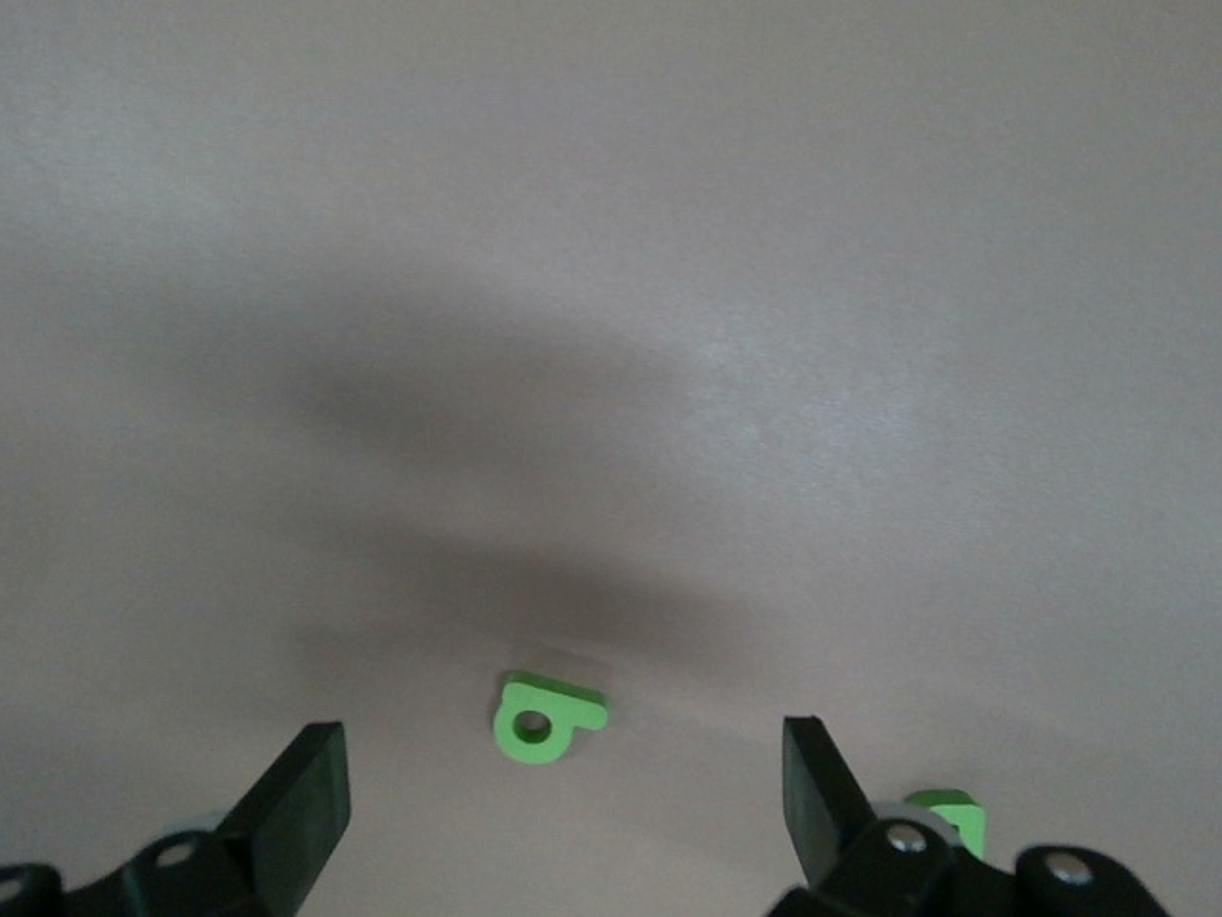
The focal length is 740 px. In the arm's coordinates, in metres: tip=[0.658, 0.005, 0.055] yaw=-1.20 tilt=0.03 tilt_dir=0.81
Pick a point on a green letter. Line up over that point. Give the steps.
Green letter: at (545, 721)
Spot straight below the gripper: (579, 640)
Error right in the image ≈ -0.011 m
Error up in the image ≈ -0.026 m
Image right, in the arm's axes = (cos(yaw), sin(yaw)) = (cos(-1.20), sin(-1.20)) = (0.362, -0.932)
Image up, in the arm's axes = (-sin(yaw), cos(yaw)) = (0.932, 0.362)
Move = error right × image right + error up × image up = -0.011 × (0.362, -0.932) + (-0.026) × (0.932, 0.362) = (-0.028, 0.001) m
New position = tip + move = (0.658, 0.005) + (-0.028, 0.001) = (0.630, 0.006) m
Distance to move = √((-0.028)² + 0.001²) = 0.028 m
Lined up to begin with (within 0.02 m)? 0.028 ≥ 0.02, so no
